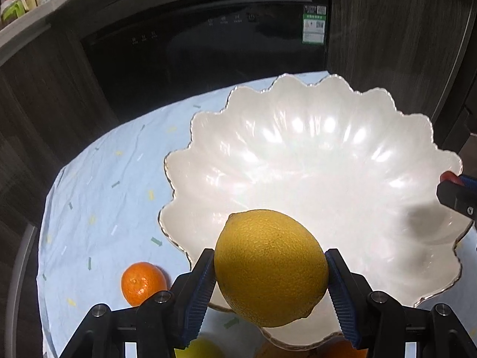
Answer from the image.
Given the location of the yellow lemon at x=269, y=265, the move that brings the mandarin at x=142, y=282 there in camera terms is 10.9 centimeters right, 4.5 centimeters up and 7.2 centimeters back.
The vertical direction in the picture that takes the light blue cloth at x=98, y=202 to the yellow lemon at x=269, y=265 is down.
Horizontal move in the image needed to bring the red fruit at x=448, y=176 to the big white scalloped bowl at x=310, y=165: left.
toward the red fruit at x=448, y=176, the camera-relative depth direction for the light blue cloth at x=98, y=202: closer
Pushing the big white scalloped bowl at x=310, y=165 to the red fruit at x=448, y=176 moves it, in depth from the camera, closer
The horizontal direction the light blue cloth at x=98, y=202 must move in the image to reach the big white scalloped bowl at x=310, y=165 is right.
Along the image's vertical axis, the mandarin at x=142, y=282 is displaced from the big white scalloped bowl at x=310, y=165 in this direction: down.
